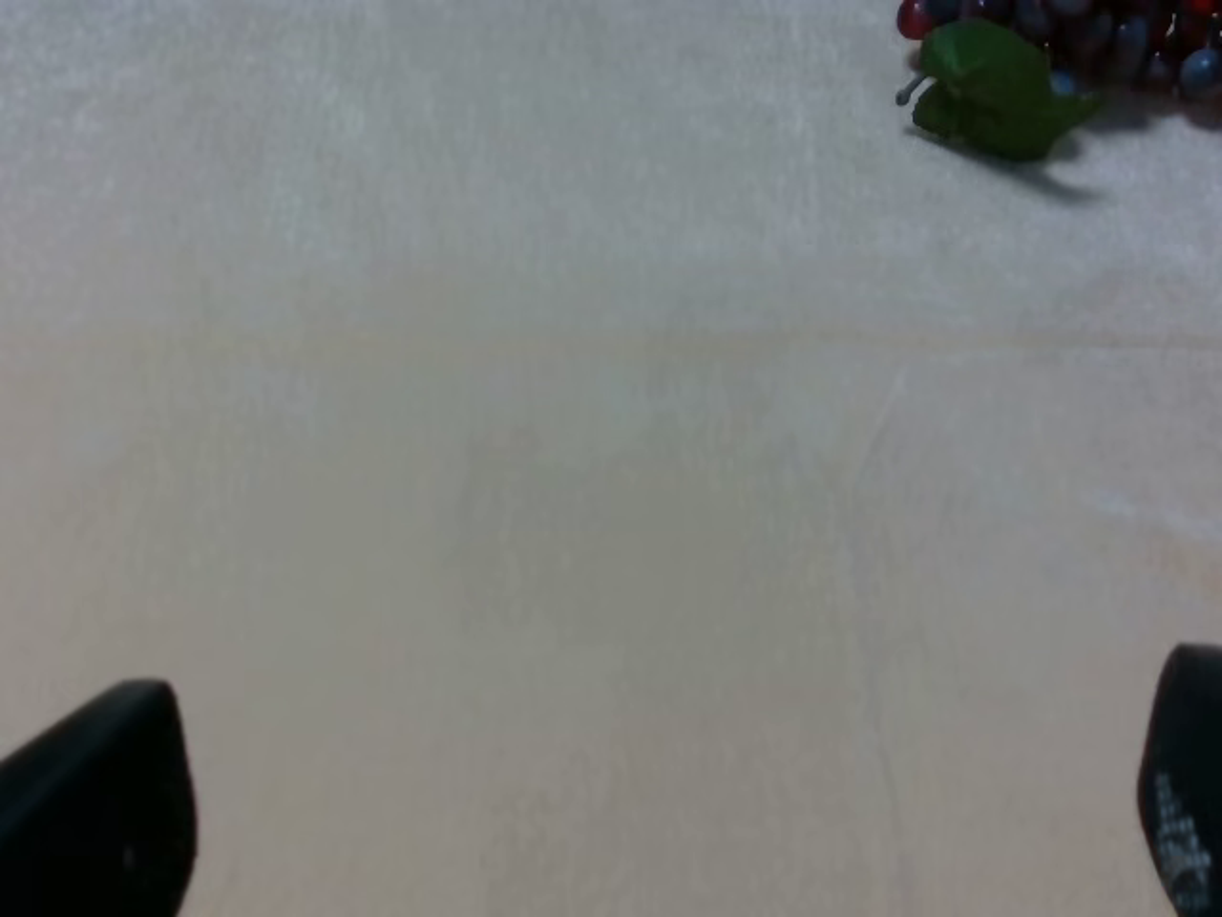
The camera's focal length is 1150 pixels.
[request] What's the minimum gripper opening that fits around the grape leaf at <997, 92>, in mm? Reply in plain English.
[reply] Something like 65mm.
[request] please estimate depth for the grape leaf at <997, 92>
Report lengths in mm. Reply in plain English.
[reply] It's about 436mm away.
